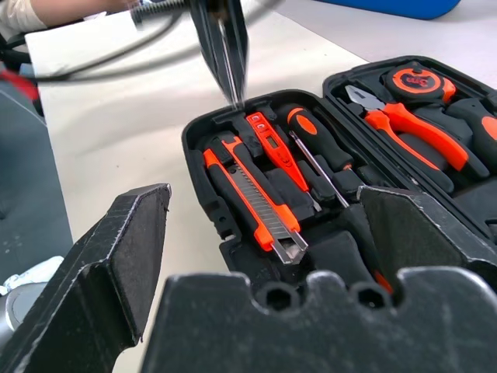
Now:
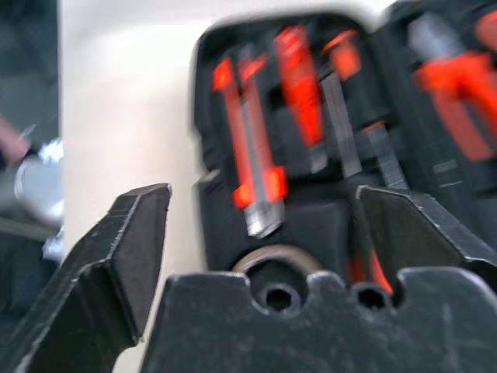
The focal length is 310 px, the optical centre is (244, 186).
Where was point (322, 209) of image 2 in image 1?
[336, 238]
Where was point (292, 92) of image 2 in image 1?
[275, 154]
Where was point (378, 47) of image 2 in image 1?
[330, 109]
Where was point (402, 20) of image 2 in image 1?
[338, 87]
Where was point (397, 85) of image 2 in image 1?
[356, 132]
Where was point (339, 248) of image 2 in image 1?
[362, 266]
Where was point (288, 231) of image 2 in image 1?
[315, 264]
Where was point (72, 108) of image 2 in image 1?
[77, 212]
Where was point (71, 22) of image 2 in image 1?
[60, 141]
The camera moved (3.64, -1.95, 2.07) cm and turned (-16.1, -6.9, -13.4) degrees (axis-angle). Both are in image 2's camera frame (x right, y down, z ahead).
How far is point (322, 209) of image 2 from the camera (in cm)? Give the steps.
Match in image 1: (336, 238)
Lens distortion: small
Without the rotation = (336, 238) rotated by (16.1, 6.9, 13.4) degrees = (371, 176)
Disparity in x = 371 - 322 = 49 px
Pixels from centre = 371 - 244 = 127 px
Depth = (focal length * move right - pixels from centre * move ahead) / disparity = (310 * 3.64 - 127 * 2.07) / 49 = (1128.4 - 262.89) / 49 = 865.51 / 49 = 17.7 cm
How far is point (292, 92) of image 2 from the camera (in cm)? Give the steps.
Match in image 1: (275, 154)
Lens distortion: small
Without the rotation = (275, 154) rotated by (16.1, 6.9, 13.4) degrees = (335, 74)
Disparity in x = 335 - 292 = 43 px
Pixels from centre = 335 - 244 = 91 px
Depth = (focal length * move right - pixels from centre * move ahead) / disparity = (310 * 3.64 - 91 * 2.07) / 43 = (1128.4 - 188.37) / 43 = 940.03 / 43 = 21.9 cm
